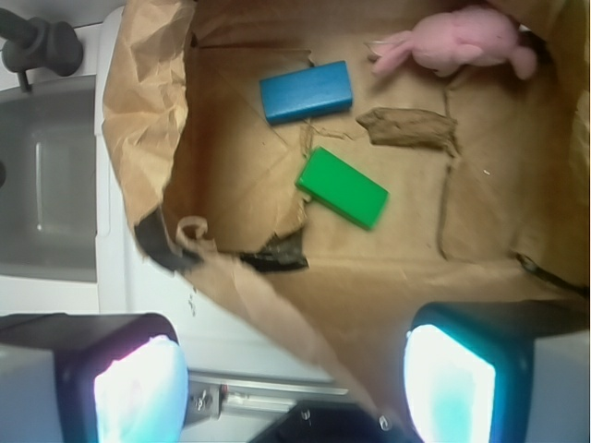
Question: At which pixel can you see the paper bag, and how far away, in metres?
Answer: x=139, y=111, 0.133 metres

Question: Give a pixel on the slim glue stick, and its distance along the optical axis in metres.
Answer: No slim glue stick visible

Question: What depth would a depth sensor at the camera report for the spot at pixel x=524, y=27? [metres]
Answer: About 0.158 metres

